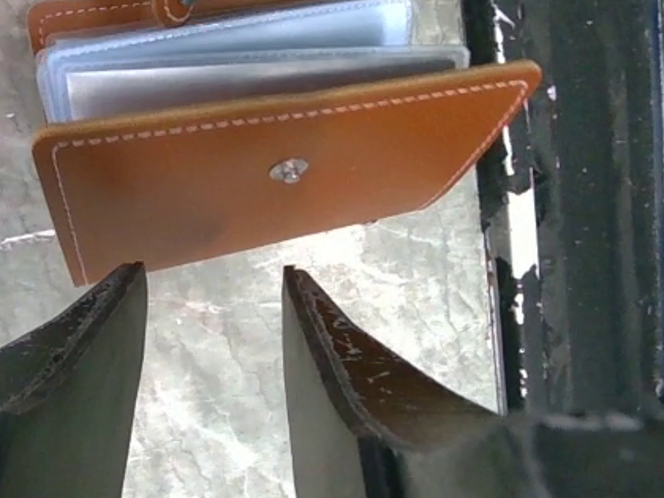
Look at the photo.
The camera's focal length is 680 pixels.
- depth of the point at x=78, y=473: 88 mm
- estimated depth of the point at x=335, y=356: 96 mm
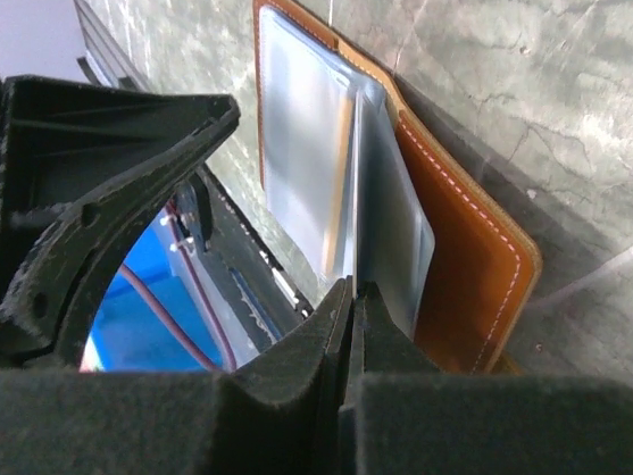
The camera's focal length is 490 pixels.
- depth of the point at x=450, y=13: 116 mm
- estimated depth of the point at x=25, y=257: 161 mm
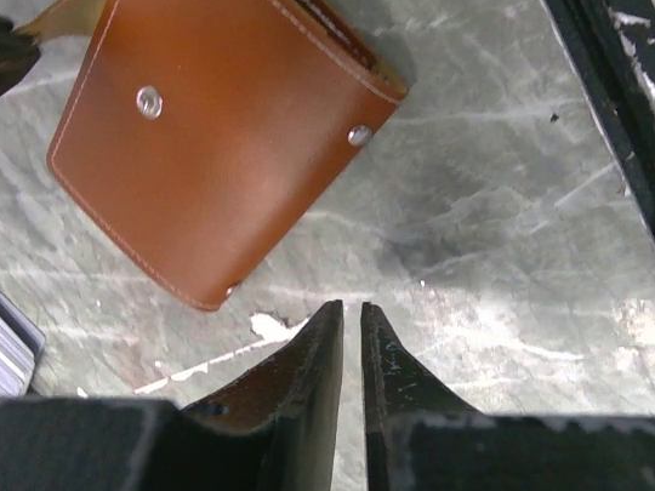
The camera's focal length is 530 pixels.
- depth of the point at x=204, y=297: 185 mm
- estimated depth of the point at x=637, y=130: 121 mm
